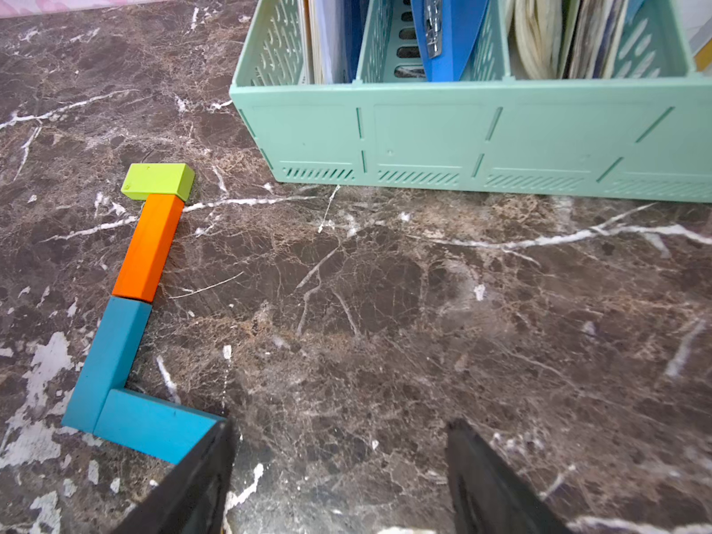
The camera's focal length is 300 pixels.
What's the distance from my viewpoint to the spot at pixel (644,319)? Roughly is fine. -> Its depth is about 20 cm.
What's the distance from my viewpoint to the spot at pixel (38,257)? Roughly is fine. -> Its depth is about 27 cm.
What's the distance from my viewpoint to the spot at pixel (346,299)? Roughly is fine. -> Its depth is about 22 cm.
